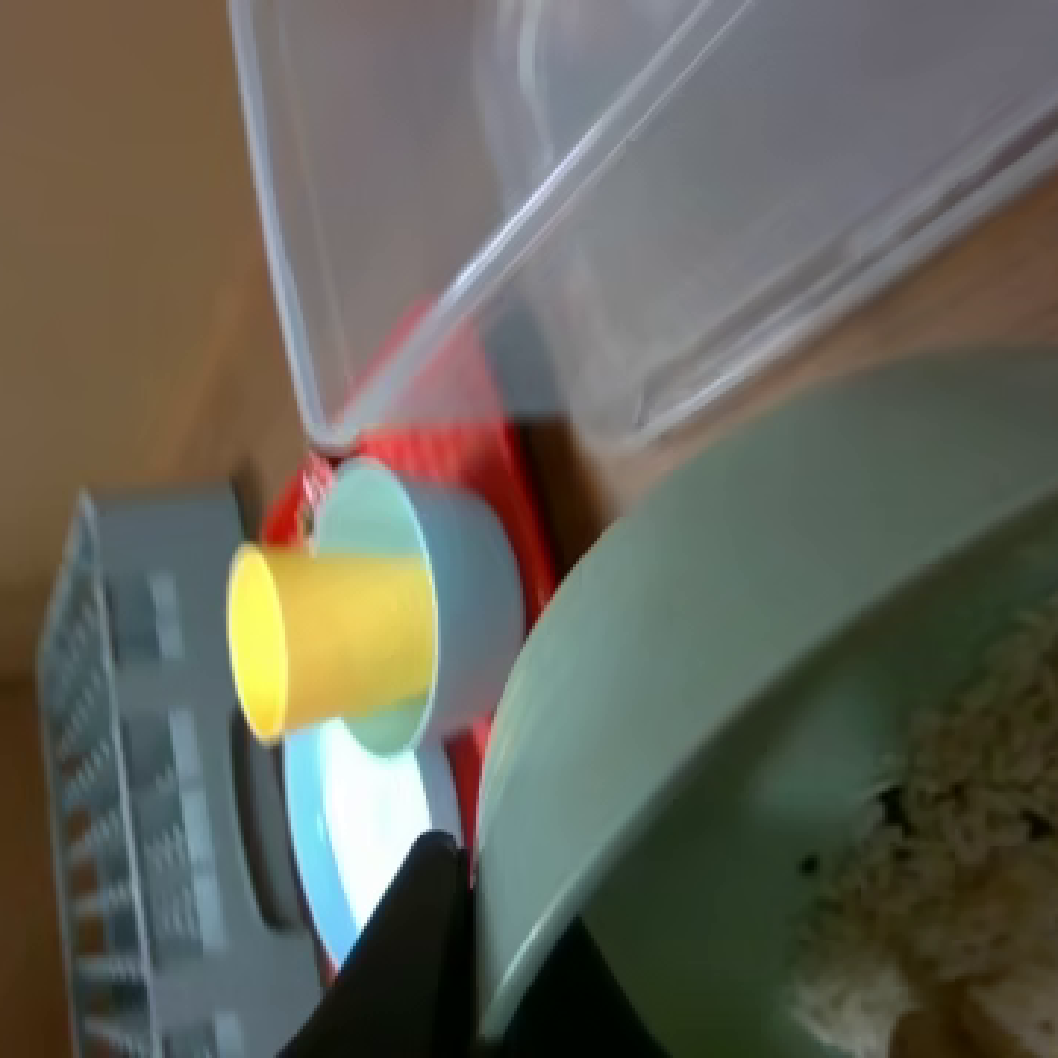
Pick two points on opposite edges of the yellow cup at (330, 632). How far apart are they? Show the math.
Real size ~ 6.3 cm
Edges: (330, 553), (330, 718)
Apparent size = 718 - 553 = 165 px
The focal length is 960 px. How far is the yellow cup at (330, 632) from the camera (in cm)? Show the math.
Depth = focal length * real size / apparent size = 960 * 6.3 / 165 = 36.7 cm
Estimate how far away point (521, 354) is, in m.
0.251
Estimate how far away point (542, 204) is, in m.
0.175
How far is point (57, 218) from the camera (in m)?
0.602
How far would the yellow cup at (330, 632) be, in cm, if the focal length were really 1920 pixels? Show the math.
Depth = focal length * real size / apparent size = 1920 * 6.3 / 165 = 73.3 cm
